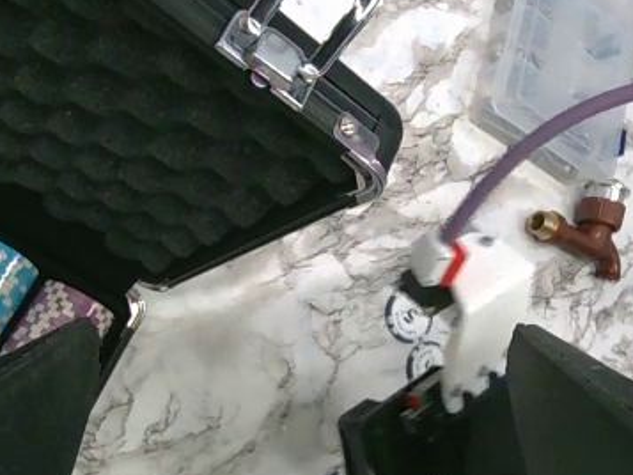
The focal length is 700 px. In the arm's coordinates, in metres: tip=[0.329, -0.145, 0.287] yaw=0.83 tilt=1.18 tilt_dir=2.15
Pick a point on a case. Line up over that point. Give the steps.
Case: at (0, 43)
Going straight down, the gripper lands at: (60, 387)
Gap right in the image ≈ -0.059 m
Gap up in the image ≈ 0.107 m
Image right, in the arm's axes = (cos(yaw), sin(yaw)) = (cos(0.83), sin(0.83)) = (0.675, 0.738)
Image up, in the arm's axes = (-sin(yaw), cos(yaw)) = (-0.738, 0.675)
Move = gap right * image right + gap up * image up = -0.059 * (0.675, 0.738) + 0.107 * (-0.738, 0.675) = (-0.119, 0.029) m
New position = tip + move = (0.329, -0.145) + (-0.119, 0.029) = (0.210, -0.116) m
Length of the move = sqrt((-0.119)^2 + 0.029^2) = 0.122 m
Lined up before the move (within 0.02 m)? 0.122 >= 0.02, so no
